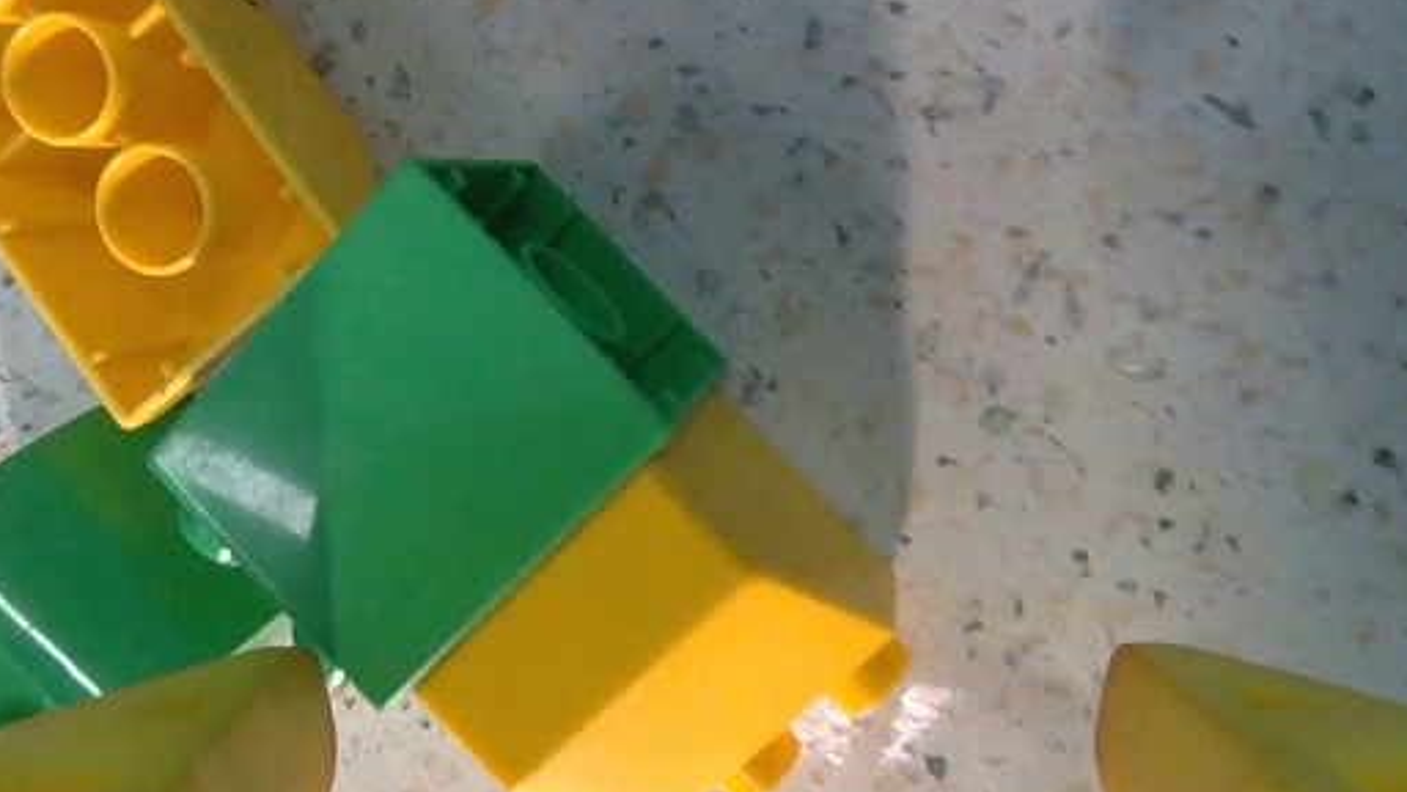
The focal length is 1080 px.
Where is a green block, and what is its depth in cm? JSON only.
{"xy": [476, 367], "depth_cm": 8.9}
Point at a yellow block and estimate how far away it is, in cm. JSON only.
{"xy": [641, 677], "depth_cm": 9.0}
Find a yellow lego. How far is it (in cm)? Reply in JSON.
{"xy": [97, 78], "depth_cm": 10.8}
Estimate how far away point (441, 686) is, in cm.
9.4
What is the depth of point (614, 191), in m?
0.118
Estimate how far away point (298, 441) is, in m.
0.093
